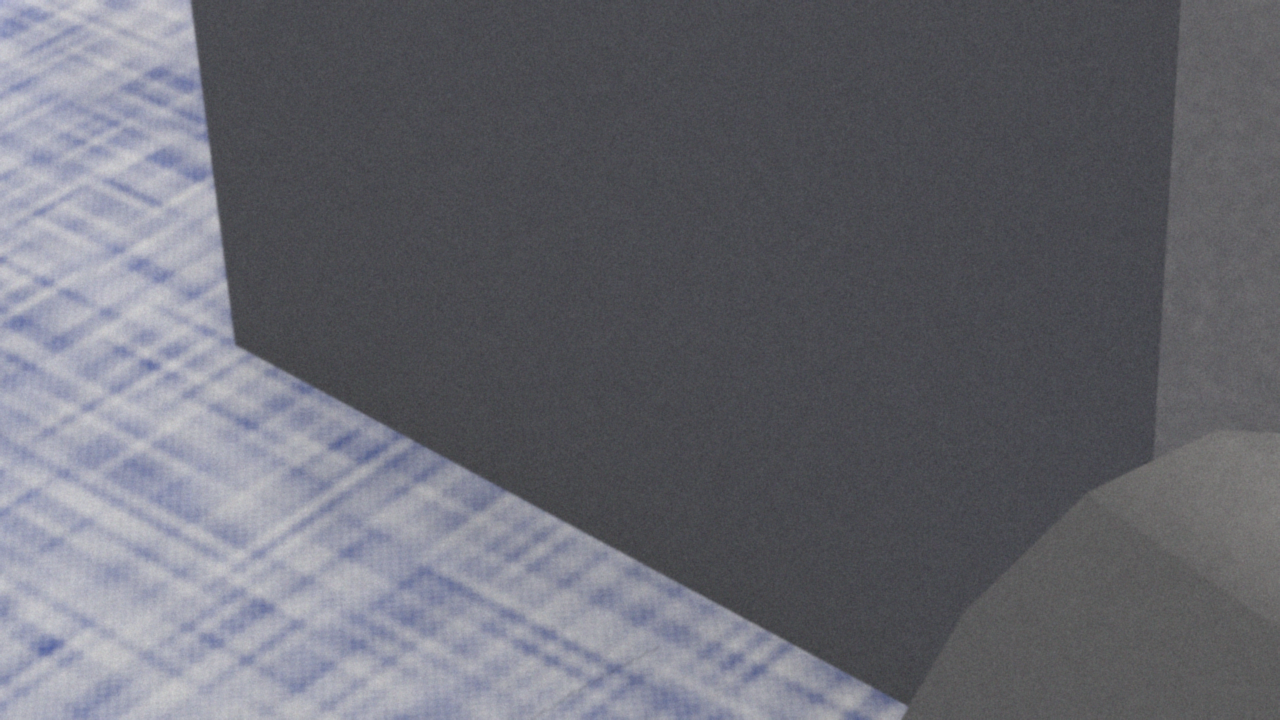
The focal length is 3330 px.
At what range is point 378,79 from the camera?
705 millimetres

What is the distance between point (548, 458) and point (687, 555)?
4.1 cm

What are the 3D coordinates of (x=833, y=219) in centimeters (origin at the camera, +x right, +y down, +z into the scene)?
(3.6, -2.6, 62.5)

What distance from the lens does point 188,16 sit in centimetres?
93.0

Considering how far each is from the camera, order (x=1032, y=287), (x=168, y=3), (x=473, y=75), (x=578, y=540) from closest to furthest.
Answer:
(x=1032, y=287) < (x=473, y=75) < (x=578, y=540) < (x=168, y=3)

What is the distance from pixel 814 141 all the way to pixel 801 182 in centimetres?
1.1

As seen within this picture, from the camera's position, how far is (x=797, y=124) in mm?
620

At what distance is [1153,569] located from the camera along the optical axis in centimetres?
36.5

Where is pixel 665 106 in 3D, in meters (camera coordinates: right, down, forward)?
(0.005, -0.049, 0.644)

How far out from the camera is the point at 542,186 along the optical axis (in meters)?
0.682

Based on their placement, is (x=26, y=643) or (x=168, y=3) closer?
(x=26, y=643)

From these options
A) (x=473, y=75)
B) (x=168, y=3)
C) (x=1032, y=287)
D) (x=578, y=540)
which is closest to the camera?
(x=1032, y=287)

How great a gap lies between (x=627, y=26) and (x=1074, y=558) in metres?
0.289

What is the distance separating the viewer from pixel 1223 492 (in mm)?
374

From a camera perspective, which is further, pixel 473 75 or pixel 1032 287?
pixel 473 75

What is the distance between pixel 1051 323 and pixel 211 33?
232 millimetres

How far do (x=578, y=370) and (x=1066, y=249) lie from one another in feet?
0.484

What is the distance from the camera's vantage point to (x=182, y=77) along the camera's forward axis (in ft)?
2.956

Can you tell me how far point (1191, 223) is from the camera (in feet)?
1.879

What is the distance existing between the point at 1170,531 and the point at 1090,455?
0.238 metres

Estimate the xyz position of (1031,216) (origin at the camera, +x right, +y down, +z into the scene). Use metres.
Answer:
(0.069, -0.025, 0.588)

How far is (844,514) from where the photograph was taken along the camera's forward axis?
0.662 meters
